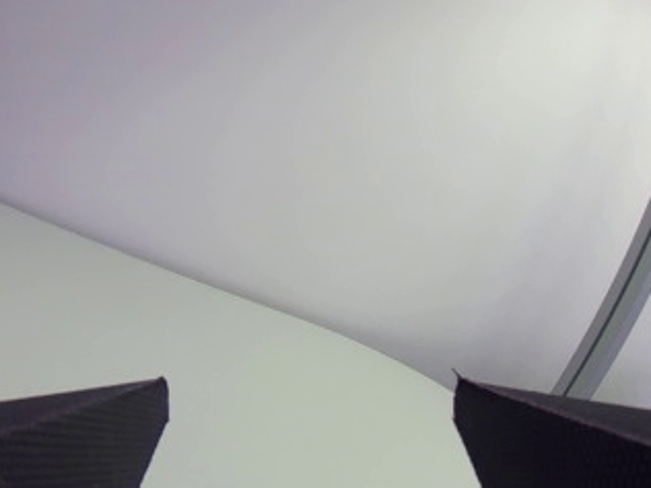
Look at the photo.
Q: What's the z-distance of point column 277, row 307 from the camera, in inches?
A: 33.2 inches.
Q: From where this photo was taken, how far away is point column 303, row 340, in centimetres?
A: 74.7 centimetres.
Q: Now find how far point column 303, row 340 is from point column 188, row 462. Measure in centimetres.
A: 37.1 centimetres.
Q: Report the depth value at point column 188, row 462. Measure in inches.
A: 15.4 inches.
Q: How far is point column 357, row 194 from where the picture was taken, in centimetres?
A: 79.9 centimetres.
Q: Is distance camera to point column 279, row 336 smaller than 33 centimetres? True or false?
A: False.
